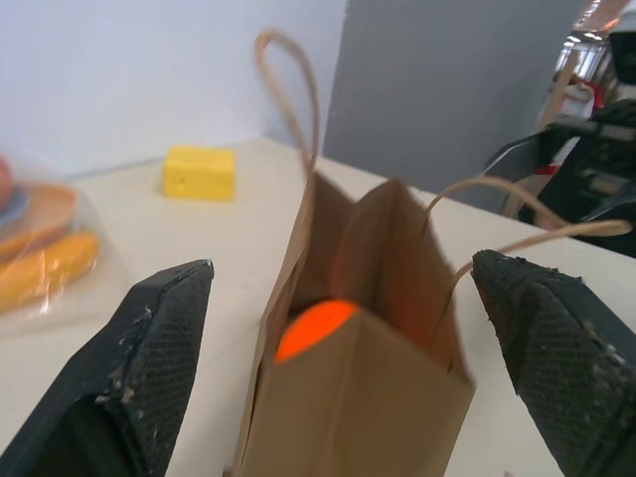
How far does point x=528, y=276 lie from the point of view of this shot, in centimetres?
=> Looks like 8cm.
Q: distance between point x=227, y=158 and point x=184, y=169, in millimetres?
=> My estimate is 73mm.
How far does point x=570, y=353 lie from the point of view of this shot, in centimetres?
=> It's roughly 7cm from the lens.
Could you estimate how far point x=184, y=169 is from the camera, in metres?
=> It's 0.54m away.
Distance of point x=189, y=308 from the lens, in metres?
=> Around 0.08m.
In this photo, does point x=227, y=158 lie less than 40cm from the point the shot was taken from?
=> No.
